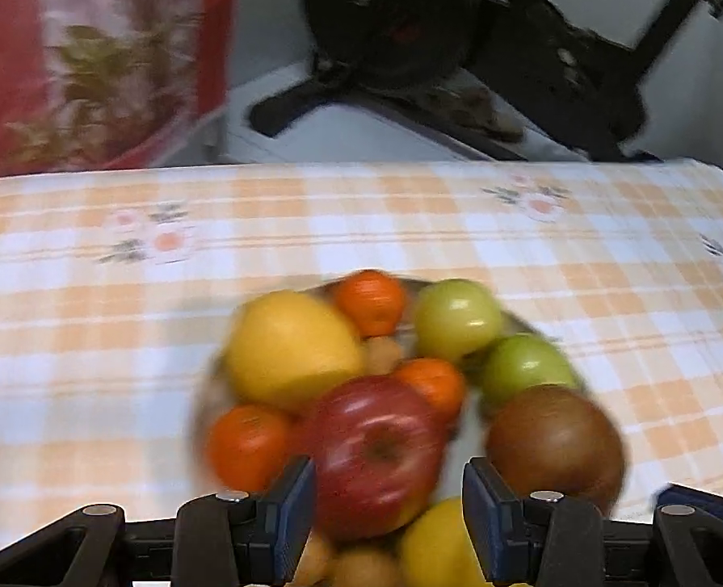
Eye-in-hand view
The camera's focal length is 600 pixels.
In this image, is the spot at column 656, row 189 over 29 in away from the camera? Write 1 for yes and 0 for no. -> 0
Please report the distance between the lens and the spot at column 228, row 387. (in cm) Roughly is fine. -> 27 cm
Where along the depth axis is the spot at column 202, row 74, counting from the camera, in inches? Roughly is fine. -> 37 in
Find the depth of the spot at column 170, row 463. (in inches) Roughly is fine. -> 10 in
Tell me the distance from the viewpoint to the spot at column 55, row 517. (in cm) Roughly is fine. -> 24 cm
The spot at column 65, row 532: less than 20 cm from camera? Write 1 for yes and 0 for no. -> 1
